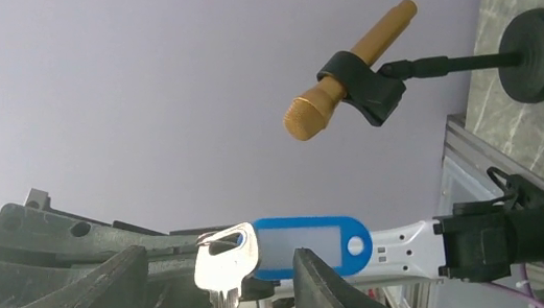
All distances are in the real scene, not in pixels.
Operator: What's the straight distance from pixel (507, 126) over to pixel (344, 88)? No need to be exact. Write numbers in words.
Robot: two hundred sixty-three millimetres
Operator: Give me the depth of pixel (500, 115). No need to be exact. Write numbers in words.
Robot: six hundred sixty millimetres
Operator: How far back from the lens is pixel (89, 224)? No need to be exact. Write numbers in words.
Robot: one hundred ninety-seven millimetres
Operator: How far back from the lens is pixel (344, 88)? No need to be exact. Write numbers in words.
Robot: five hundred forty-three millimetres
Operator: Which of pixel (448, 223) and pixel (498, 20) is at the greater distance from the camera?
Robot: pixel (498, 20)
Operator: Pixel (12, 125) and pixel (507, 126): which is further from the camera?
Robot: pixel (12, 125)
